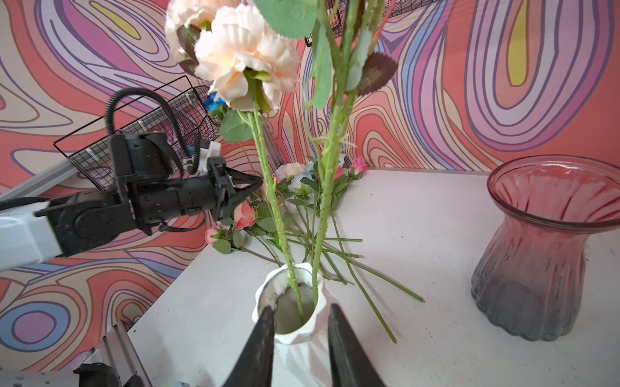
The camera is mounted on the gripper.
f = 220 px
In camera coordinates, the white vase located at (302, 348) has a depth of 7.3 inches.
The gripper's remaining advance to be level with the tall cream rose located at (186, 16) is 5.6 inches.
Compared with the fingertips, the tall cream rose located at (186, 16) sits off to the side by 3.2 inches to the left.
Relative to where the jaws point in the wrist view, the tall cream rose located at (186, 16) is 4.9 inches up.
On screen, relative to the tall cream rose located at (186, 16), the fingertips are lower.
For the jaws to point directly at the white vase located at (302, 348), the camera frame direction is down.
